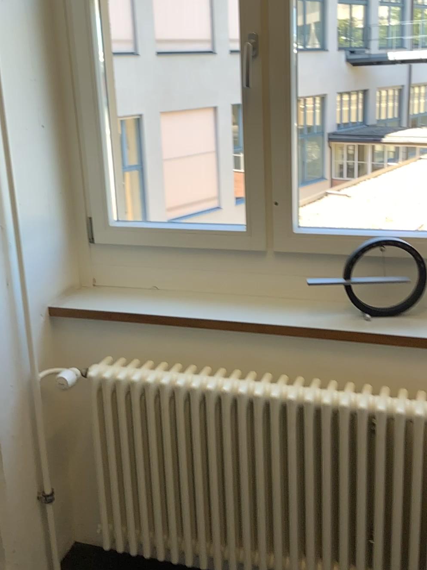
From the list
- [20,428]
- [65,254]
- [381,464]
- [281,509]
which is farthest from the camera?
[65,254]

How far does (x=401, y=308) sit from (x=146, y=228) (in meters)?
0.85

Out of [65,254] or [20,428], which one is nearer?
[20,428]

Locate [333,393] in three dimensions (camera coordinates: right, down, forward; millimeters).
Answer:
(312, 280, 1812)

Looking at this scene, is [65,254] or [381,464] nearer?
[381,464]

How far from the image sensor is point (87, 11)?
2.06 meters

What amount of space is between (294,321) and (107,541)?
1.02 m

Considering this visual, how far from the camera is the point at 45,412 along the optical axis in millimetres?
2266

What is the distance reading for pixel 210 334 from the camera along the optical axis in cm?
206

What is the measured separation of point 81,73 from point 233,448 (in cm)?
121

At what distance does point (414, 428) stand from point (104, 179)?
1223mm

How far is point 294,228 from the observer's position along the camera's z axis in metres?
2.06

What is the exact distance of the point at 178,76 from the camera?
189 inches

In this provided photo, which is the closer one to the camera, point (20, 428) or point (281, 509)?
point (281, 509)

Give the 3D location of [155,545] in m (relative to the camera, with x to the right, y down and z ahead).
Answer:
(-0.18, 0.80, 2.17)

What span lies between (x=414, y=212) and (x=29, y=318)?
120cm

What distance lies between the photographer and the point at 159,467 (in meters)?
2.10

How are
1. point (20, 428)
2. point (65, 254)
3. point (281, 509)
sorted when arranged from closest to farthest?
point (281, 509), point (20, 428), point (65, 254)

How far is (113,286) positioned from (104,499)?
27.2 inches

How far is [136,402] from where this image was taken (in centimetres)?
204

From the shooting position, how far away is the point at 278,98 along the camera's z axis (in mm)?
1947

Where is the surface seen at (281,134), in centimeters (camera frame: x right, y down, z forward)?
(20, -44, 198)

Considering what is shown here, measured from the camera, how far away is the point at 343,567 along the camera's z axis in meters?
2.07
